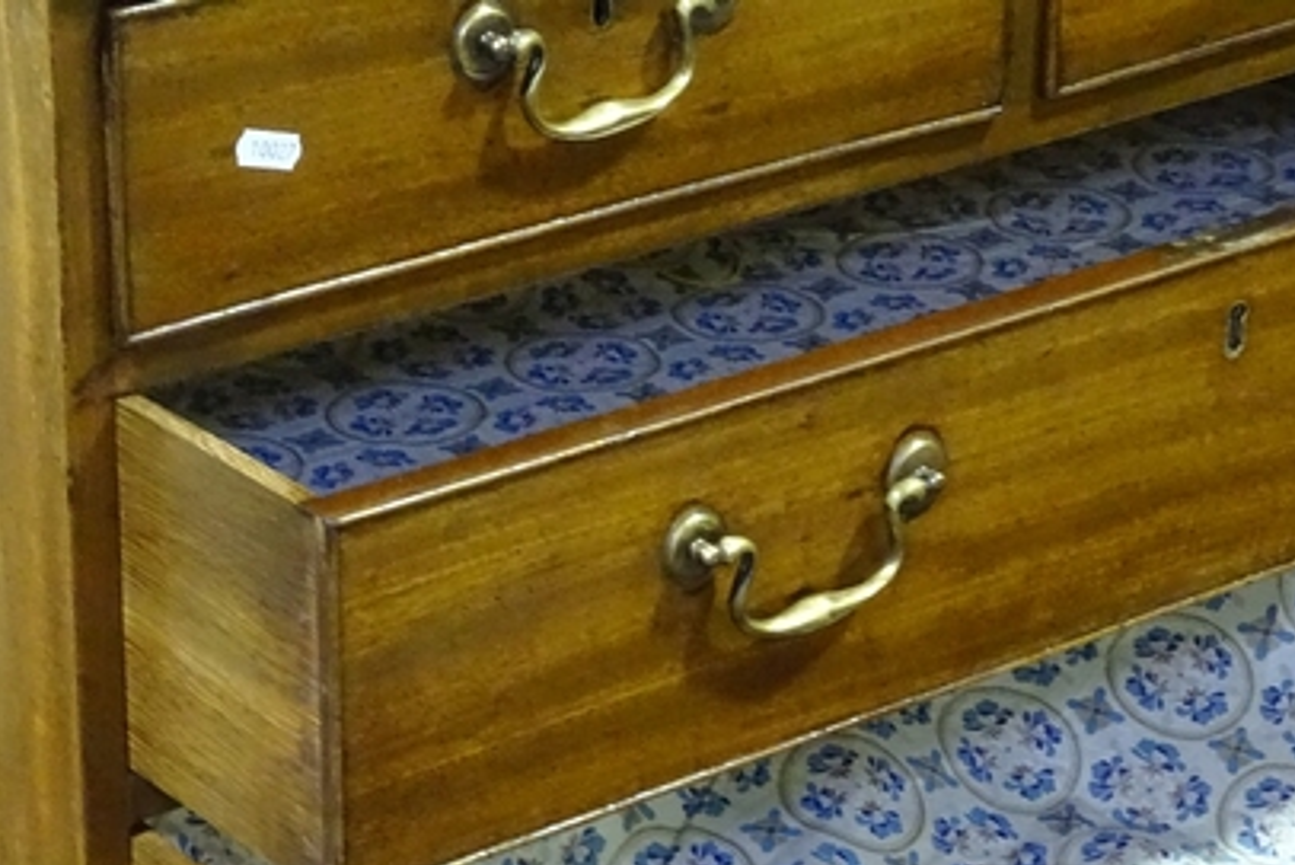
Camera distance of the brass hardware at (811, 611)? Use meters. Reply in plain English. Approximately 1.89m.
